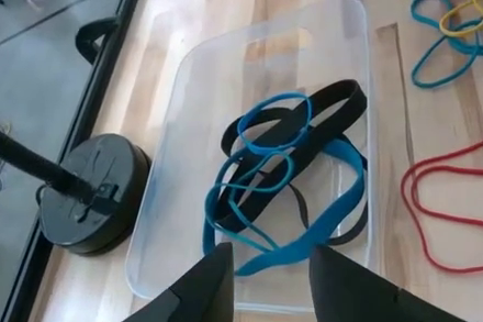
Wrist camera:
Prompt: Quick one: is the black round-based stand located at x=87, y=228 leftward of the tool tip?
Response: Yes.

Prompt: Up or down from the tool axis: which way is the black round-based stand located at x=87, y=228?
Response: Down.

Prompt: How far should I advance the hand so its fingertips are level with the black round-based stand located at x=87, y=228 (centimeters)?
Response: About 19.7 centimeters.

